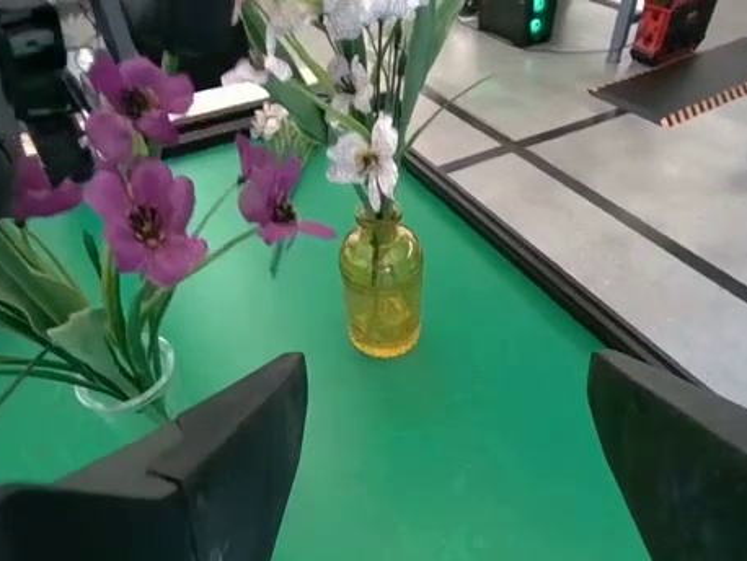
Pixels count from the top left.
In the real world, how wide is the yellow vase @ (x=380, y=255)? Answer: A gripper closing on the yellow vase @ (x=380, y=255) needs an opening of about 6.0 centimetres.
